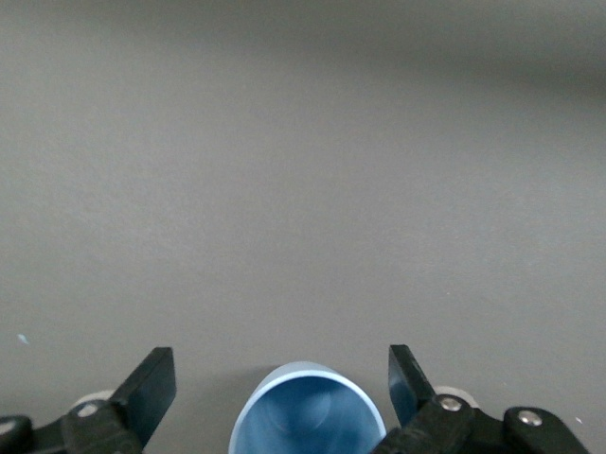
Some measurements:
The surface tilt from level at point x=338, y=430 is 54°.
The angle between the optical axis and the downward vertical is 13°.
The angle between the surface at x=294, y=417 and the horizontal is 2°.
